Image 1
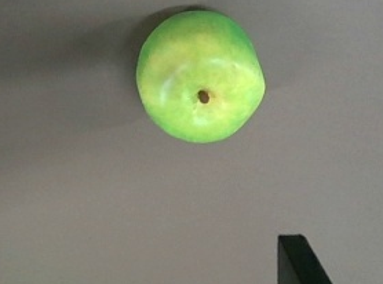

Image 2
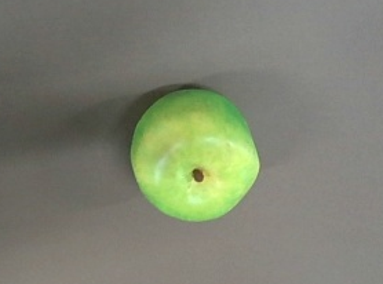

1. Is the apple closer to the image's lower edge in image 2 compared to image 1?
yes
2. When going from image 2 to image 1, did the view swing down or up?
down
